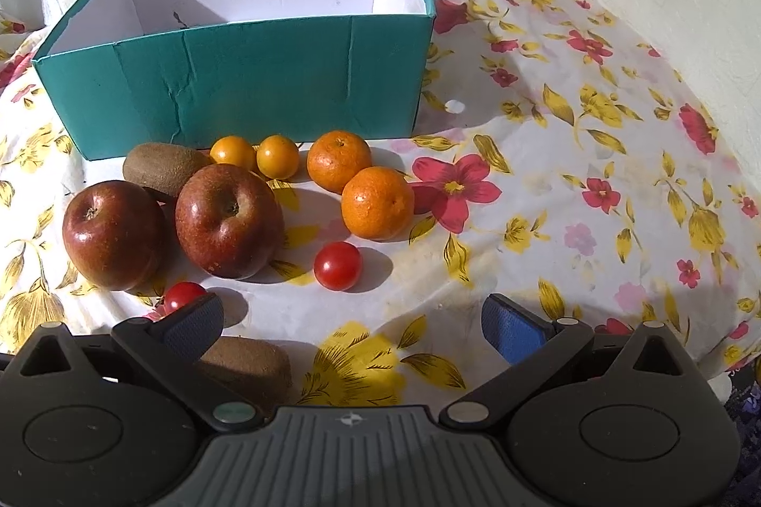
Does the part of the floral cloth at [571, 175] fall inside the left half of the frame? Answer in JSON.
Answer:
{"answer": "no"}
One statement says the apple at [229, 218] is right of the image centre; another says it is left. Which should be rejected, the first or the second? Answer in JSON.
Answer:
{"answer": "the first"}
Which side of the floral cloth at [571, 175] would you tap to send it toward the middle of the picture, right or left? Answer in JSON.
Answer:
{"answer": "right"}
As a diptych made by cutting this image in two, which panel shows the kiwi at [161, 168], left or right? Answer in JSON.
Answer:
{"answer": "left"}
